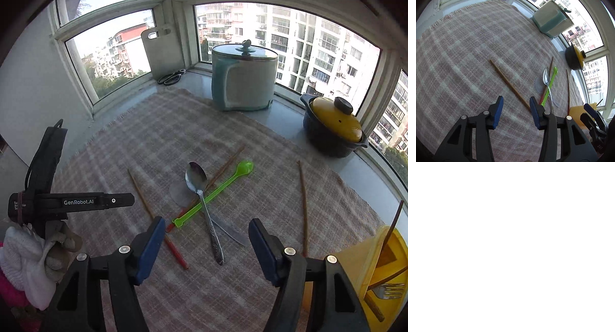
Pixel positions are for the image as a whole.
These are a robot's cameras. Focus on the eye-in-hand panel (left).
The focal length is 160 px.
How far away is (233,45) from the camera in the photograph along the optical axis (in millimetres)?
305

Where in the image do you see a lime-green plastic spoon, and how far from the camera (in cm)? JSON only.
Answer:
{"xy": [217, 190], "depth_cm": 25.2}

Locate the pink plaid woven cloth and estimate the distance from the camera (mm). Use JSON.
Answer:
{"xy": [158, 133], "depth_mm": 343}

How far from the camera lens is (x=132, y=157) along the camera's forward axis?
0.312 meters

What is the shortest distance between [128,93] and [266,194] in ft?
1.903

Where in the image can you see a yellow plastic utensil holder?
[362,265]

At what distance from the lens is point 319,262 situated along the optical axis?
64mm

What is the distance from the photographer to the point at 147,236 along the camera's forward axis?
0.089 m

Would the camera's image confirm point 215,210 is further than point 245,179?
No

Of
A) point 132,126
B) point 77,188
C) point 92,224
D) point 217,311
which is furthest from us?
point 132,126

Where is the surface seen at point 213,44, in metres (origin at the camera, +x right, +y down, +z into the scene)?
(0.033, -0.514, 0.445)

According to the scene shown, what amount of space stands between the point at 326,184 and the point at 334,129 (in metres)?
0.111

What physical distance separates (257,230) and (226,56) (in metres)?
0.330

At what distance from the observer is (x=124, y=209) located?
0.250 m

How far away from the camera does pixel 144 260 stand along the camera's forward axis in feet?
0.239

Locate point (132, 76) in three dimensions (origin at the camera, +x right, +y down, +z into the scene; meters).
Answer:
(-0.292, -0.408, 0.488)

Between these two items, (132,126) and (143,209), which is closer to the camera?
(143,209)

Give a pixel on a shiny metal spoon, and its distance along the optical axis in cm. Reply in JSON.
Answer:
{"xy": [201, 196], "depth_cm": 24.3}

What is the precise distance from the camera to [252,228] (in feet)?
0.349

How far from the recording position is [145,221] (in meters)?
0.238

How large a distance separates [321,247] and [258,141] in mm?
240
